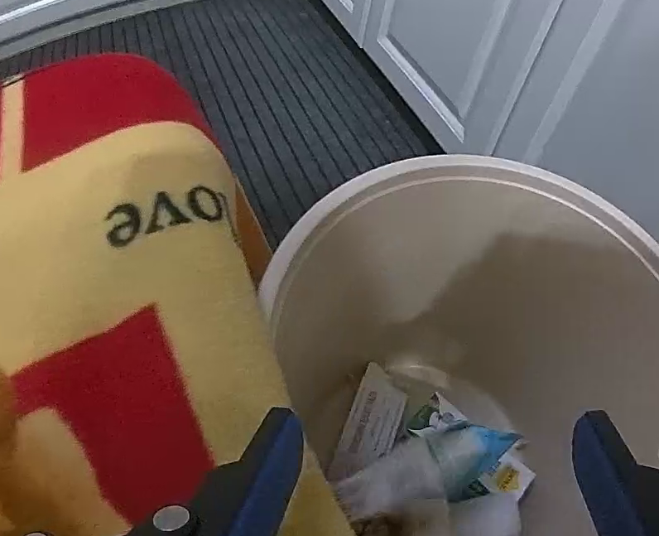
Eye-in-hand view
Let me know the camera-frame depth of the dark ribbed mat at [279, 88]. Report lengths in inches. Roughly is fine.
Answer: about 40 inches
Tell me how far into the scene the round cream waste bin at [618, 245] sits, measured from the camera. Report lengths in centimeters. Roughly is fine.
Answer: about 29 centimeters
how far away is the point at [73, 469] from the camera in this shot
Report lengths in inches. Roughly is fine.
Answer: about 5 inches
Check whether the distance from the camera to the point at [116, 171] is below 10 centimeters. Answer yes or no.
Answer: no
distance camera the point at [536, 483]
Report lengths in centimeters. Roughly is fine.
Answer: about 40 centimeters
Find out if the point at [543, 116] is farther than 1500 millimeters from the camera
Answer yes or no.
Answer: no
